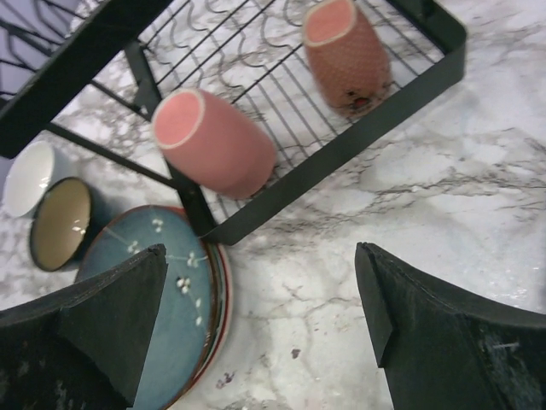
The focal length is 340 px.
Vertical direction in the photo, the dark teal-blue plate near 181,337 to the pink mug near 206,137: up.
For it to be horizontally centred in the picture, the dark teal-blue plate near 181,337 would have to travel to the right.
